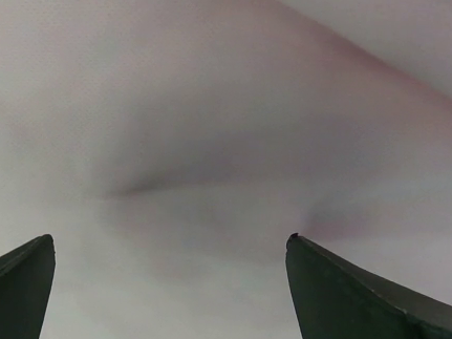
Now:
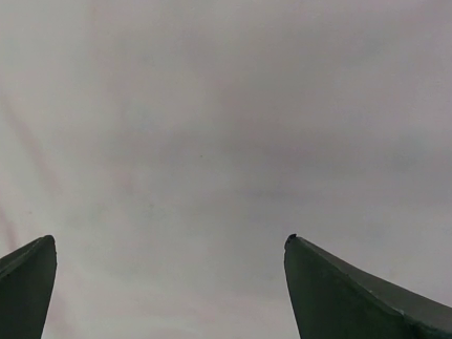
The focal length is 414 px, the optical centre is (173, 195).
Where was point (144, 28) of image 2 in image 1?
hidden
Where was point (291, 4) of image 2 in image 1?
[162, 263]
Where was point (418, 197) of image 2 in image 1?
out of view
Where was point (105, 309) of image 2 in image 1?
out of view
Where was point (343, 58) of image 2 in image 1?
[227, 296]
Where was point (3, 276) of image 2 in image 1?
on the gripper
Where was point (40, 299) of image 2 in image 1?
on the gripper
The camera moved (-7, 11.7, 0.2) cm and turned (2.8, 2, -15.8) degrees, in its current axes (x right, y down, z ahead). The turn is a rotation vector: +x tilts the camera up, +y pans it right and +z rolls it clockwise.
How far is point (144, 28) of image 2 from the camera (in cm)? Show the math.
Same point in image 1: hidden, so can't triangulate
Depth by eye ≈ 19.6 cm
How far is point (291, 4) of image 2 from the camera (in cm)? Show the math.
Same point in image 1: (162, 263)
Lens distortion: small
Corrected for the turn = (162, 263) rotated by (-2.8, -2, 15.8) degrees = (126, 276)
Parallax in y = 276 − 4 = 272 px
Pixels from centre = 276 − 195 = 81 px
Depth = (focal length × move down − pixels from centre × move ahead) ÷ parallax = (414 × 11.7 − 81 × 0.2) ÷ 272 = (4843.8 − 16.2) ÷ 272 = 4827.6 ÷ 272 = 17.7 cm
